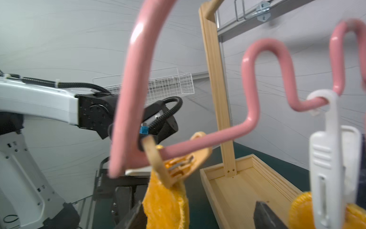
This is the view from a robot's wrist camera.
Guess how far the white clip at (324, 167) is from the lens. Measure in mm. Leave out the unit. 84
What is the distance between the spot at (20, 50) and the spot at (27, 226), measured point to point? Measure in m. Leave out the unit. 0.508
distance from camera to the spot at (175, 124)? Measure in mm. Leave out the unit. 326
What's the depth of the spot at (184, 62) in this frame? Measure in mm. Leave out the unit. 810
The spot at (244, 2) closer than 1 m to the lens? yes
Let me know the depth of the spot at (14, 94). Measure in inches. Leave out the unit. 12.7
